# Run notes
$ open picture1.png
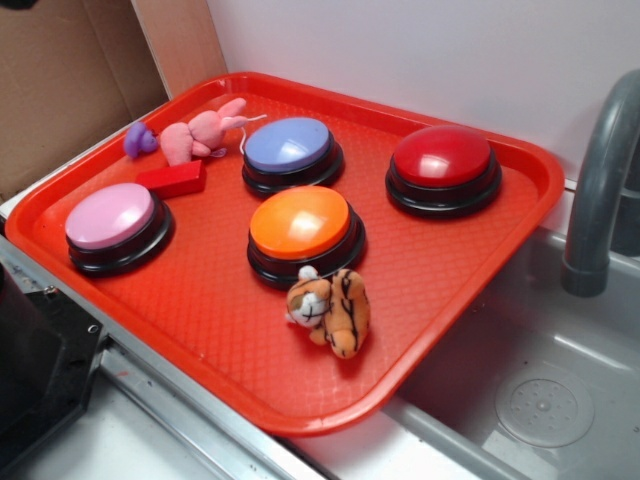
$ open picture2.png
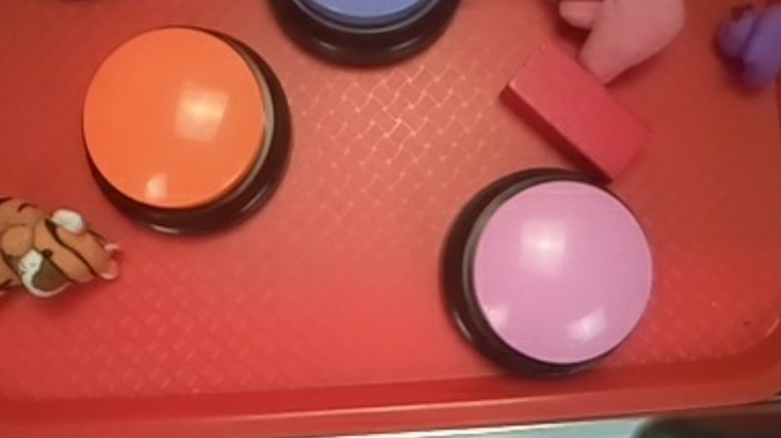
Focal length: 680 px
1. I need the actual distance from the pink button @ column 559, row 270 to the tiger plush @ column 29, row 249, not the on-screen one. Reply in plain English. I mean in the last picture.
Roughly 20.1 cm.
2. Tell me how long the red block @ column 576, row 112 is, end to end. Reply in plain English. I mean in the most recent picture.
I'd put the red block @ column 576, row 112 at 5.9 cm.
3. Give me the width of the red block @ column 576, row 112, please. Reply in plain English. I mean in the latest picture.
About 3.1 cm, judging by the image.
